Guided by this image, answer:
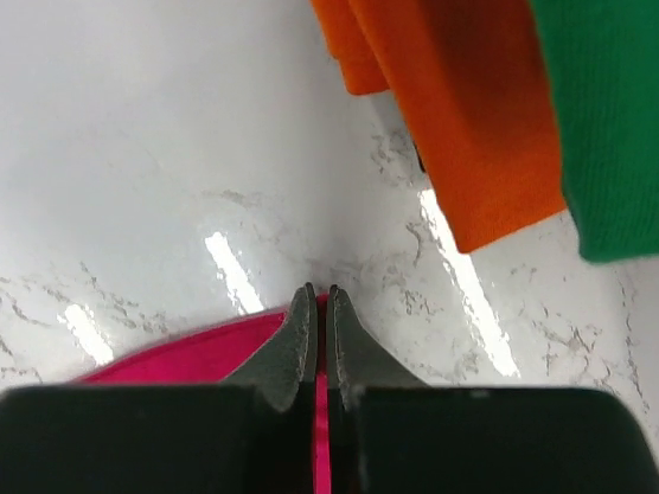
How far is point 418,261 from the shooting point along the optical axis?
15.3cm

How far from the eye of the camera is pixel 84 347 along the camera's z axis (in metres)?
0.168

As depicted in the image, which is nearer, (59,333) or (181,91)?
(181,91)

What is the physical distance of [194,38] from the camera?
0.135m

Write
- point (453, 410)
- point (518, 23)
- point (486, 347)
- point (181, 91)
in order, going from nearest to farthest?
point (453, 410), point (518, 23), point (181, 91), point (486, 347)

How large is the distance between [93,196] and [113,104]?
31 millimetres

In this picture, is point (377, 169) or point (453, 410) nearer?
point (453, 410)

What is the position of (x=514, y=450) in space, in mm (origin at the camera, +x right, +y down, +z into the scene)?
(13, 14, 32)

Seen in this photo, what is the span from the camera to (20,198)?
15.2 cm

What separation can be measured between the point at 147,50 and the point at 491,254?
124mm

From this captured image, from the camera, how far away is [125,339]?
166 millimetres

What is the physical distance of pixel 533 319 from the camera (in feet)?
0.518

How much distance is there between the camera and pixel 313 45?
0.440 feet

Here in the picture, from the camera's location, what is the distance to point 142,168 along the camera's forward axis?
5.79 inches

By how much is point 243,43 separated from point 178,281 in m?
0.080

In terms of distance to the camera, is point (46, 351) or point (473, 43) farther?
point (46, 351)

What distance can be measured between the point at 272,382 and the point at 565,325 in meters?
0.120

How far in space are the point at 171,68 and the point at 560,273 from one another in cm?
13.9

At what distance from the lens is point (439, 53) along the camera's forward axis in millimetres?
83

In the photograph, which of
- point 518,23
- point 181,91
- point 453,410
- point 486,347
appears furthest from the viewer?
point 486,347

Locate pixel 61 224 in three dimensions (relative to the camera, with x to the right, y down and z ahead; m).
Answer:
(-0.090, -0.008, 0.154)

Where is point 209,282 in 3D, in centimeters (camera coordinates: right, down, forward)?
(-4.1, 1.2, 15.8)

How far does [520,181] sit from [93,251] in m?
0.135
